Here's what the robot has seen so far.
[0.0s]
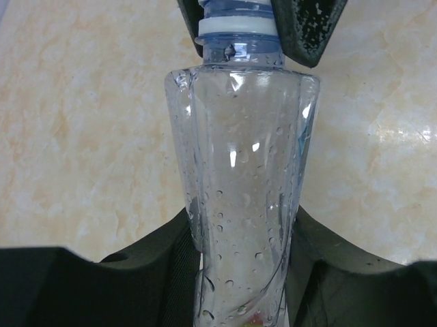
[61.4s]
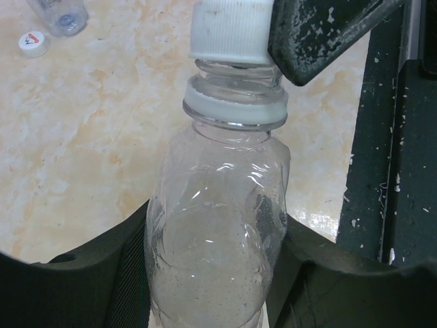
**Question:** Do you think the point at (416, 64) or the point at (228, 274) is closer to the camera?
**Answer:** Going with the point at (228, 274).

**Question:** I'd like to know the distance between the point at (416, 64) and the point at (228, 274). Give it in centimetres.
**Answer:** About 33 cm apart.

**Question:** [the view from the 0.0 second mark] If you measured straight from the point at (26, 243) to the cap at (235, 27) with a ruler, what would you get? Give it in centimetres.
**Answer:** Looks like 41 cm.

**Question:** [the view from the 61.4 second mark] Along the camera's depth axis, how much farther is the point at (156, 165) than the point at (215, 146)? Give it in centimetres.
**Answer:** The point at (156, 165) is farther by 19 cm.

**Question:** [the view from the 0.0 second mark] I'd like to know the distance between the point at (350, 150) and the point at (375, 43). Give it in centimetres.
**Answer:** roughly 10 cm

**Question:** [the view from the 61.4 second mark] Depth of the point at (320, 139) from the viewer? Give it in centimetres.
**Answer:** I'd estimate 28 cm.

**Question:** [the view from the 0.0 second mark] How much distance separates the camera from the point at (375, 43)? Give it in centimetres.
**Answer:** 24 cm from the camera.

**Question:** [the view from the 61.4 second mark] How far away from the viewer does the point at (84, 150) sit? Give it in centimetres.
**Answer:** Around 28 cm.

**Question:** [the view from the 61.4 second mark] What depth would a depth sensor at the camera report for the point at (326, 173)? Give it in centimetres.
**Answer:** 26 cm, roughly.

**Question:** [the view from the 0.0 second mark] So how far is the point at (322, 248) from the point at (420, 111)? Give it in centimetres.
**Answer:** Just about 20 cm.

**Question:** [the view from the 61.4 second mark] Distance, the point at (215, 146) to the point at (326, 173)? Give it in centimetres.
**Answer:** They're about 20 cm apart.

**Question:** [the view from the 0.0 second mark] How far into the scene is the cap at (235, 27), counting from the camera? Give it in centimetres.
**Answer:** 9 cm.

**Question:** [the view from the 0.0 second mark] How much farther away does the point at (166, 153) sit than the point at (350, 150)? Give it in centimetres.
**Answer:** Something like 8 cm.

